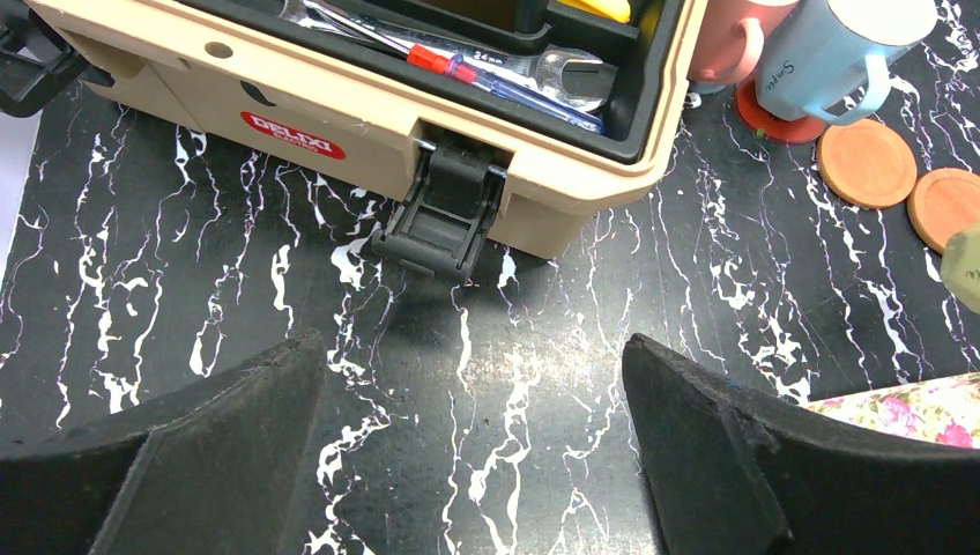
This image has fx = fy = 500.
Of the two objects the toolbox located at (x=498, y=174) and the pink cup located at (x=729, y=49), the closer one to the fingertips is the toolbox.
Vertical direction in the photo, the toolbox located at (x=498, y=174) to the blue cup located at (x=838, y=41): up.
With the blue cup located at (x=838, y=41) as the reference, the toolbox located at (x=498, y=174) lies to the left in the picture.
